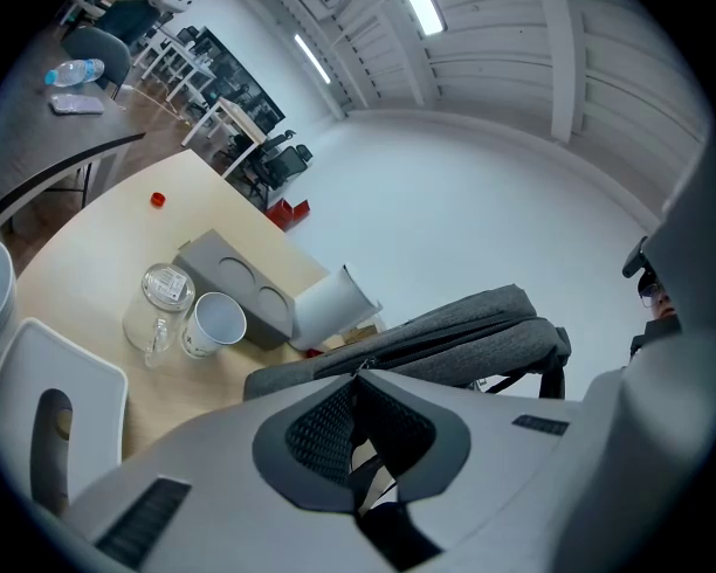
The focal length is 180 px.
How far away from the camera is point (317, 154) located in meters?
2.448

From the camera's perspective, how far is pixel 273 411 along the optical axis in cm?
6.5

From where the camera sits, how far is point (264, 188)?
253.3 cm

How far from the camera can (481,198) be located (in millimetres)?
902

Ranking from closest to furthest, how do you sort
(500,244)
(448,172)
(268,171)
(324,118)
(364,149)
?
(500,244), (448,172), (364,149), (268,171), (324,118)

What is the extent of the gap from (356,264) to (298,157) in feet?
7.946

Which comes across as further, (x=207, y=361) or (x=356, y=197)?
(x=356, y=197)

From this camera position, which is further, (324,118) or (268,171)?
(324,118)

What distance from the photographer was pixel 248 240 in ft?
1.562

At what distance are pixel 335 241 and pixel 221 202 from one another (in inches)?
36.39

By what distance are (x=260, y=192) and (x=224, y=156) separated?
2.826 feet

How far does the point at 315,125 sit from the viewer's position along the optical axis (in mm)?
3050

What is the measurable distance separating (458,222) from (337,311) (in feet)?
3.047

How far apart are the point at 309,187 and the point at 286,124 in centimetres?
259.6

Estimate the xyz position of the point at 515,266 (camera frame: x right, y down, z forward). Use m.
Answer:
(0.759, -0.092, 0.687)

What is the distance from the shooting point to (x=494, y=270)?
73.0 centimetres

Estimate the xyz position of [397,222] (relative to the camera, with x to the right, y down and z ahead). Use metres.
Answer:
(0.262, -0.424, 1.117)

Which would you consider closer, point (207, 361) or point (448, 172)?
point (207, 361)

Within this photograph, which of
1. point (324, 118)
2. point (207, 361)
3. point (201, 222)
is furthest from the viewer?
point (324, 118)

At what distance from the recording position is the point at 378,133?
6.201 ft

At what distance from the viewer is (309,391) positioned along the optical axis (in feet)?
0.284

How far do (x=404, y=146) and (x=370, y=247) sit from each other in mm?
1306

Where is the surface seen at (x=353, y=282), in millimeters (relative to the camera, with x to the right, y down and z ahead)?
(-9, -9, 364)
